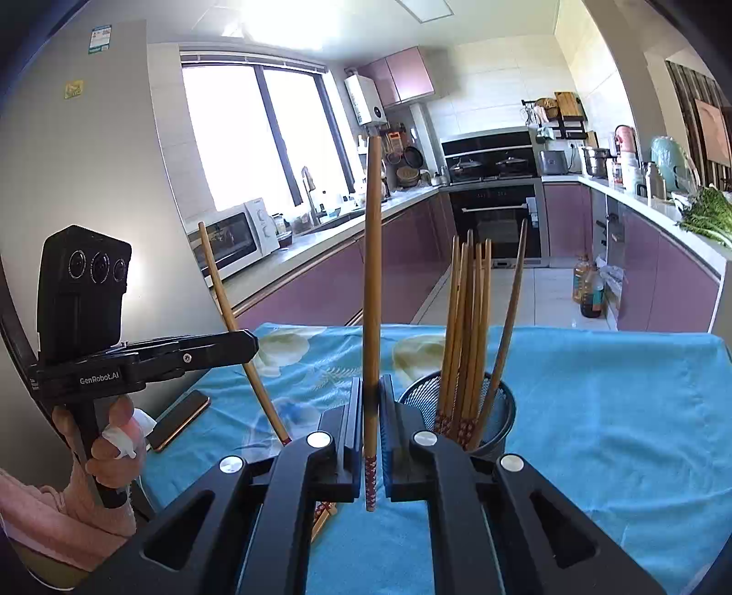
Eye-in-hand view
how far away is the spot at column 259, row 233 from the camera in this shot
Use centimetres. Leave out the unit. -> 101.7
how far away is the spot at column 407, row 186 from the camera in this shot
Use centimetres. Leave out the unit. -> 261.6
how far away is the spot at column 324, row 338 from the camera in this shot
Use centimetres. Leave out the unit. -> 50.4
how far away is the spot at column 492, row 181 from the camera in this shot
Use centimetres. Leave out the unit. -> 195.9
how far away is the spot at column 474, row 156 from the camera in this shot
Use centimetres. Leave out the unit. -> 214.0
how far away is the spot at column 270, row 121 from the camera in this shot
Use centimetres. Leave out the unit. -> 153.3
